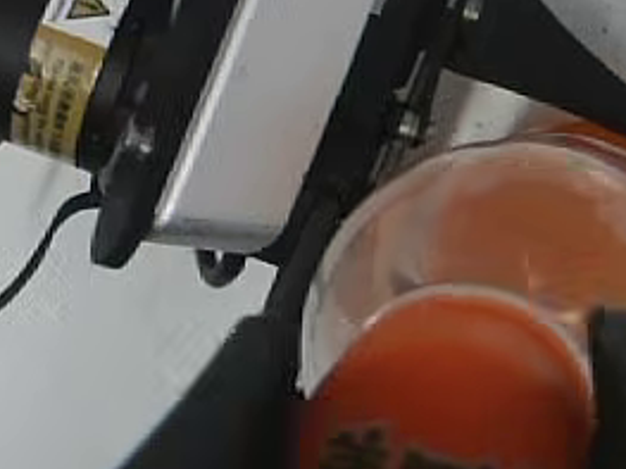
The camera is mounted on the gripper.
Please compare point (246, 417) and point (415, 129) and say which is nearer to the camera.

Point (246, 417).

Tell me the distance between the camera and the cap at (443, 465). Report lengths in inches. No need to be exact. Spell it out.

Four inches.

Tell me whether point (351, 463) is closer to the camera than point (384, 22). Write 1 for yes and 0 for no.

1

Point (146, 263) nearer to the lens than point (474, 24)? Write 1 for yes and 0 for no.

0

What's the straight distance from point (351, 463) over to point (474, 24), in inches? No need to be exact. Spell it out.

Seven inches.

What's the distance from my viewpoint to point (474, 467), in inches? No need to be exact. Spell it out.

Four inches.

